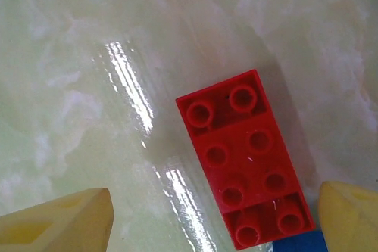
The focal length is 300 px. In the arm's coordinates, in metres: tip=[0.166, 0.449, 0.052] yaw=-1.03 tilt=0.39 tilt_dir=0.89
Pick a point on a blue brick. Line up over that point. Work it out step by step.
Blue brick: pixel (301, 249)
Going straight down, the gripper lands at: (220, 177)
Gap right in the picture ≈ 0.030 m
Gap up in the picture ≈ -0.031 m
Picture right, in the arm's axes = (cos(yaw), sin(yaw)) = (cos(-1.03), sin(-1.03)) = (0.515, -0.857)
Picture up, in the arm's axes = (-sin(yaw), cos(yaw)) = (0.857, 0.515)
Move = gap right * picture right + gap up * picture up = 0.030 * (0.515, -0.857) + (-0.031) * (0.857, 0.515) = (-0.011, -0.042) m
Goal = tip + move = (0.166, 0.449) + (-0.011, -0.042) = (0.155, 0.407) m
Length of the move = sqrt((-0.011)^2 + (-0.042)^2) = 0.043 m
Already lined up (within 0.02 m)? 0.043 >= 0.02, so no
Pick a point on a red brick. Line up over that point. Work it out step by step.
Red brick: pixel (246, 158)
Going straight down, the gripper lands at: (220, 177)
Gap right in the picture ≈ 0.009 m
Gap up in the picture ≈ 0.007 m
Picture right, in the arm's axes = (cos(yaw), sin(yaw)) = (cos(-1.03), sin(-1.03)) = (0.515, -0.857)
Picture up, in the arm's axes = (-sin(yaw), cos(yaw)) = (0.857, 0.515)
Move = gap right * picture right + gap up * picture up = 0.009 * (0.515, -0.857) + 0.007 * (0.857, 0.515) = (0.011, -0.004) m
Goal = tip + move = (0.166, 0.449) + (0.011, -0.004) = (0.177, 0.445) m
Length of the move = sqrt(0.011^2 + (-0.004)^2) = 0.012 m
Already lined up (within 0.02 m)? 0.012 < 0.02, so yes
